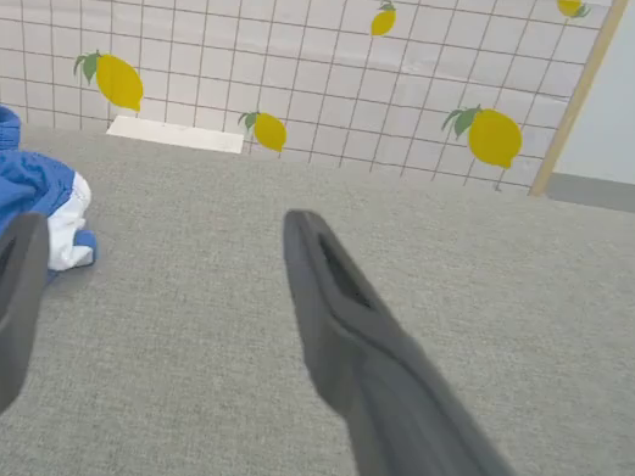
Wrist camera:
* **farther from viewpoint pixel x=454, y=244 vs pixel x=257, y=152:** pixel x=257, y=152
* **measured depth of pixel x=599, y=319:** 0.372 m
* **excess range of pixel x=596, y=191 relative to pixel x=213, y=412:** 0.998 m
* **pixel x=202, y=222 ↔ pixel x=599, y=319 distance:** 0.221 m
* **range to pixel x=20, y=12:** 0.840 m
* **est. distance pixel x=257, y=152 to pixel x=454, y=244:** 0.624 m
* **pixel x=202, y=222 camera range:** 0.367 m
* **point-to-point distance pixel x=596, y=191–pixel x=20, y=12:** 1.075 m
